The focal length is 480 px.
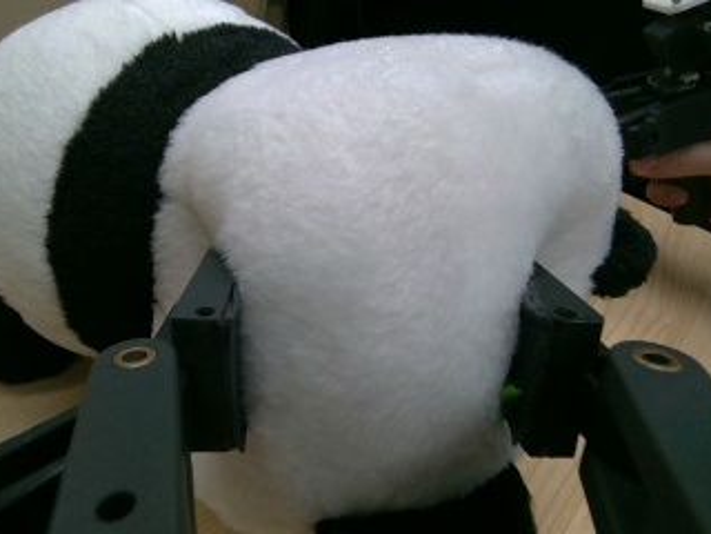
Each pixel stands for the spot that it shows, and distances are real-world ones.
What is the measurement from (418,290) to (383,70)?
3.9cm

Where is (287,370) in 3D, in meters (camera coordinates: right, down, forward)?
(-0.011, 0.017, 0.078)

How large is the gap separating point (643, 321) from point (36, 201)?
36.3cm

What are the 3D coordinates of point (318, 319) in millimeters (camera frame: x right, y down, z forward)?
(-6, 8, 76)

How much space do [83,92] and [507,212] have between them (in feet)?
0.28

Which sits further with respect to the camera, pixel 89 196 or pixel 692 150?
pixel 692 150

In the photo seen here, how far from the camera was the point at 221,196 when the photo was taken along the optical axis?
0.269 feet

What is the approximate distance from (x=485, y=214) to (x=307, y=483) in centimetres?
5.4

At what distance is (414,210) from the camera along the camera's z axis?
0.254 ft

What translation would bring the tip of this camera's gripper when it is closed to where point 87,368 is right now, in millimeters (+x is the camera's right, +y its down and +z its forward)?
(-116, 42, 86)

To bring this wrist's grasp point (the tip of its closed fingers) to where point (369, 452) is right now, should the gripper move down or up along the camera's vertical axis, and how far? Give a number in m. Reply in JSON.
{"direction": "down", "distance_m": 0.028}

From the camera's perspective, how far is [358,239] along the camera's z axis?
7.5 centimetres

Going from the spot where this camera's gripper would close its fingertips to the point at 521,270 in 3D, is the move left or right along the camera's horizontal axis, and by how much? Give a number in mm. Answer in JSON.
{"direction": "right", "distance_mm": 29}

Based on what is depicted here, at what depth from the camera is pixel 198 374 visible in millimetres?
71

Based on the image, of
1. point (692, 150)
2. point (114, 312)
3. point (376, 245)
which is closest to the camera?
point (376, 245)

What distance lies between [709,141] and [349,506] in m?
0.35

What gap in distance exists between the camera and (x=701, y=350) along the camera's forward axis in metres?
0.33

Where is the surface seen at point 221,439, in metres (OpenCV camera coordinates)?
(-0.021, 0.027, 0.074)

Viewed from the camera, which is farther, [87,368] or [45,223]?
[87,368]

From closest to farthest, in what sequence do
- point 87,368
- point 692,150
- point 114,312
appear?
1. point 114,312
2. point 87,368
3. point 692,150

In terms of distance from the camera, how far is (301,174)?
0.252ft

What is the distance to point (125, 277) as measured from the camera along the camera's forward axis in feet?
0.32

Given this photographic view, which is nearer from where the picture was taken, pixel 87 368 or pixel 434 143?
pixel 434 143

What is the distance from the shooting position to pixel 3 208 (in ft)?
0.31

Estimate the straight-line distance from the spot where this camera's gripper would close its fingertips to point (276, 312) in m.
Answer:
0.04

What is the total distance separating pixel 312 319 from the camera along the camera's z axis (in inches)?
2.99

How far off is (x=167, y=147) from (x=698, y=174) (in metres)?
0.36
